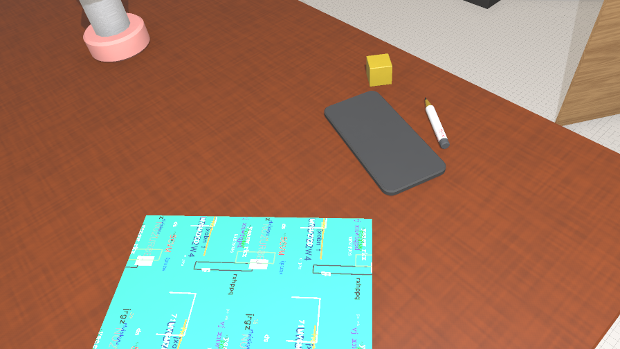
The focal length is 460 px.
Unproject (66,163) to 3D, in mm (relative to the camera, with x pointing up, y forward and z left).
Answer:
(13, 559, 299)

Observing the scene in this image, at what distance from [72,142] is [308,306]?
0.390 meters

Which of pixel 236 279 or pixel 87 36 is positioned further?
pixel 87 36

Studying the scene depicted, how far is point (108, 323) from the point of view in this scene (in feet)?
1.311

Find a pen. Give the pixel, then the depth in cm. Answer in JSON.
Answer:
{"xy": [436, 125], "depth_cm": 52.7}

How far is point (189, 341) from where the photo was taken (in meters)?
0.382

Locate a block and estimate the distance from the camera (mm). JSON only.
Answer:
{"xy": [378, 70], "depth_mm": 584}

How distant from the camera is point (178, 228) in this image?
0.463m

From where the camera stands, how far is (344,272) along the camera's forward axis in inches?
16.19

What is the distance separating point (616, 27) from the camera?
1512 millimetres

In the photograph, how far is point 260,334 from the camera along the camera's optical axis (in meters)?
0.380

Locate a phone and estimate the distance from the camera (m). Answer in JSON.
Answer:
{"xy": [384, 142], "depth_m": 0.519}

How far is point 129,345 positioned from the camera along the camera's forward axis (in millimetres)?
385

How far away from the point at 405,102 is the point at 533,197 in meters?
0.193

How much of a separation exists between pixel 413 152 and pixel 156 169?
29.7 cm

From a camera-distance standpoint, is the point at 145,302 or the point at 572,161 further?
the point at 572,161

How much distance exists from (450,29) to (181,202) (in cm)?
220.3

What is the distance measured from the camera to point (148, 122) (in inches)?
23.48

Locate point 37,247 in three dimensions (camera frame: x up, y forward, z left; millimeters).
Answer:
(-76, 477, 284)

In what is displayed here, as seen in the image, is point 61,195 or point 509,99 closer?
point 61,195
